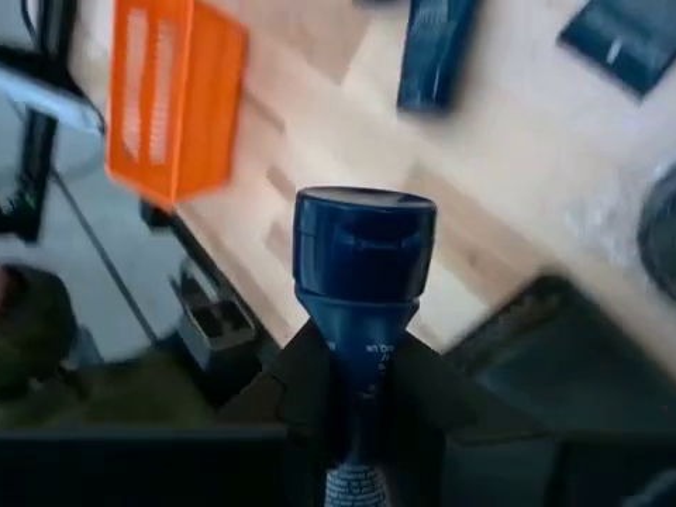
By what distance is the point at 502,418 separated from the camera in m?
0.062

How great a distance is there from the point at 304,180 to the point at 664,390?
0.226 meters

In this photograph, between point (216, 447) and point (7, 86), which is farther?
point (7, 86)

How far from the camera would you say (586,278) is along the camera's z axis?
0.707 feet

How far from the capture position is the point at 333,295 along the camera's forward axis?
84mm

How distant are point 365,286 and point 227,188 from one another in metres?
0.313

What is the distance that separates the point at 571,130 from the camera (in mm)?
213

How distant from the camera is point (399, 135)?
0.268 meters

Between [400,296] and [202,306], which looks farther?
[202,306]

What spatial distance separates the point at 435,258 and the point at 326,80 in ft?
0.445

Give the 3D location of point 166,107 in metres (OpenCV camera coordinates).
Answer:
(-0.154, -0.131, 0.399)

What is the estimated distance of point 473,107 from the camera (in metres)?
0.240

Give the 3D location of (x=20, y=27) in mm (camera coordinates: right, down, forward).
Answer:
(-420, -300, 572)

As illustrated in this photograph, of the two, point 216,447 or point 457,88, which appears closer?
point 216,447

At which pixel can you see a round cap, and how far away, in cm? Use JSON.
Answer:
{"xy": [359, 271], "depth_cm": 8.1}

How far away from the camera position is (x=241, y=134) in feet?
1.164

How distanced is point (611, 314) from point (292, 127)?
0.222m

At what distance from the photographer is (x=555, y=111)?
216 mm
